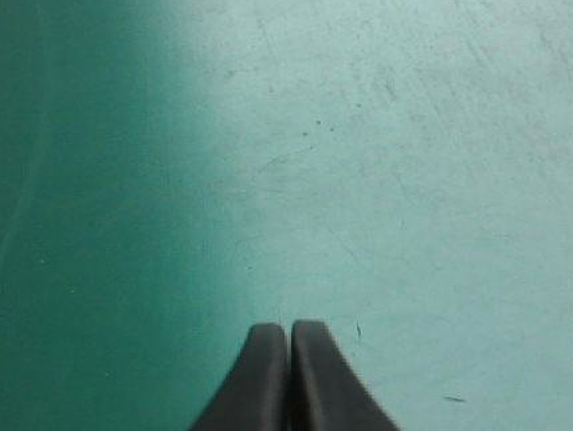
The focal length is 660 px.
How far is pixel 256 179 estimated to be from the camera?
0.388 meters

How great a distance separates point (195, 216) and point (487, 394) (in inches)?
6.90

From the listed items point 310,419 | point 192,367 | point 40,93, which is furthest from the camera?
point 40,93

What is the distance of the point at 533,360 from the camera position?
12.42 inches

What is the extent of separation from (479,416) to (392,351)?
1.86 inches

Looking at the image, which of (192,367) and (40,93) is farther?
(40,93)

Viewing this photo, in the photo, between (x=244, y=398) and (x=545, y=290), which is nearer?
(x=244, y=398)

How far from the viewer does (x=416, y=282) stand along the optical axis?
13.49 inches

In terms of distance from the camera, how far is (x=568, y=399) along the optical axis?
0.996ft

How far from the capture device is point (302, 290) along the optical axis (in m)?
0.339

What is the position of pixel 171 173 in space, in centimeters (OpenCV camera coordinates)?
(-6.8, -2.5, 39.0)

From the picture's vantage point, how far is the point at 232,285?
1.118 ft

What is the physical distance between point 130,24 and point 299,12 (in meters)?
0.125

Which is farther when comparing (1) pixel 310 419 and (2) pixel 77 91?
(2) pixel 77 91

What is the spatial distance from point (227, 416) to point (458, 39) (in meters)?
0.437

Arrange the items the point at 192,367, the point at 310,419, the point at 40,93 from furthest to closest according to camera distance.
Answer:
the point at 40,93 → the point at 192,367 → the point at 310,419

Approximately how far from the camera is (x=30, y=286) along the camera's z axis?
0.340m

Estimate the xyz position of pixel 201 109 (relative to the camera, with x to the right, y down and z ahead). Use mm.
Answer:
(-55, -69, 426)

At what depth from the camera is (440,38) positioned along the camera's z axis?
0.475 m

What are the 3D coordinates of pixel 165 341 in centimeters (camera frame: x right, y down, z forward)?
(-5.8, 6.1, 32.1)

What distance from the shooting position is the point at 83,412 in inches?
11.72

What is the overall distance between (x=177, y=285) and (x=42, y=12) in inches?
10.76

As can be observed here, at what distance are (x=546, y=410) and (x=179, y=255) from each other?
192mm
